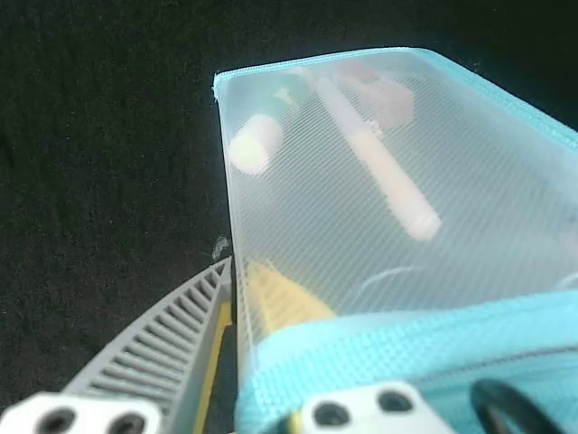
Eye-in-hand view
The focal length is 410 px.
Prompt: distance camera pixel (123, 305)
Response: 27.9cm

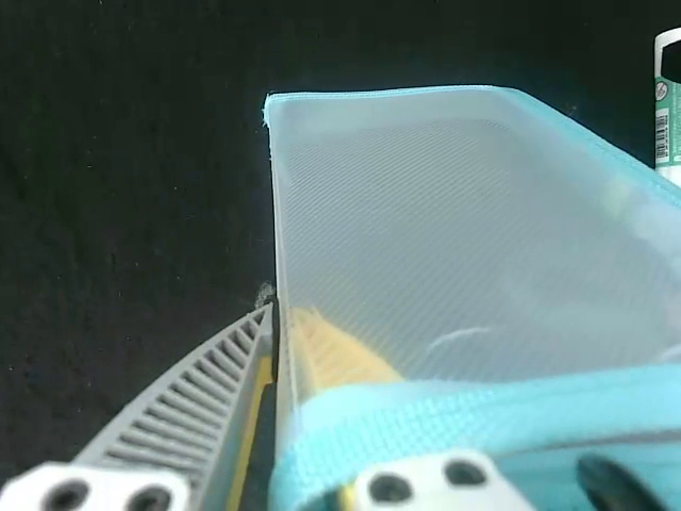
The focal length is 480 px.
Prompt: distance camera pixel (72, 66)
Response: 24.6cm

